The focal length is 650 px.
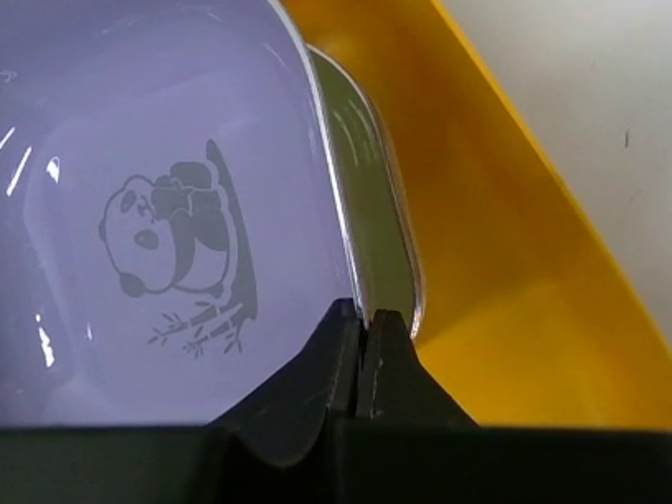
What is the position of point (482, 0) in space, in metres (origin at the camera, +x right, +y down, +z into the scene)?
(0.064, -0.109, 0.274)

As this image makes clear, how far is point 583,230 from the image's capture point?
0.540 feet

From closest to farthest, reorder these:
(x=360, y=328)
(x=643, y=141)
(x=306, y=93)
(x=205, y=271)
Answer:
(x=360, y=328)
(x=306, y=93)
(x=205, y=271)
(x=643, y=141)

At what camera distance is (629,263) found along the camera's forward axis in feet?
0.877

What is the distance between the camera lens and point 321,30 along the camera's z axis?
0.284 meters

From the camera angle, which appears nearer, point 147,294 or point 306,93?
point 306,93

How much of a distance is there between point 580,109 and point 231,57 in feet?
0.529

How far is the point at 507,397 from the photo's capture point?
0.279m

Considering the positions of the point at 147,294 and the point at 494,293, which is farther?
the point at 494,293

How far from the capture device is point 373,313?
0.138 m

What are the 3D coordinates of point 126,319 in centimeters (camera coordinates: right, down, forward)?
(-6.2, 2.0, 19.9)

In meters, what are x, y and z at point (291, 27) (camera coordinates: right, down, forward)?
(-0.010, -0.050, 0.145)

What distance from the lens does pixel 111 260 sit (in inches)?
7.83

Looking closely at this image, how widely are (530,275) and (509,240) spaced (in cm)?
1.7

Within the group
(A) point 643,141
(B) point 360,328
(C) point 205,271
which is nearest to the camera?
(B) point 360,328

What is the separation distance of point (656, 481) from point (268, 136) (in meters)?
0.155

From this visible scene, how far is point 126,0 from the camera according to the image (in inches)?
6.79

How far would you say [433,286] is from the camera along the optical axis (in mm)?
281

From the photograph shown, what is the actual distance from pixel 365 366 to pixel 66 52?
13.6 cm

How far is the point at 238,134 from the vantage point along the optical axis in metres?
0.179

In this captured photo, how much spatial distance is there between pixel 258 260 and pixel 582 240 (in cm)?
8.8

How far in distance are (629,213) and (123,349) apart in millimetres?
205

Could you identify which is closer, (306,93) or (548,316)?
(306,93)
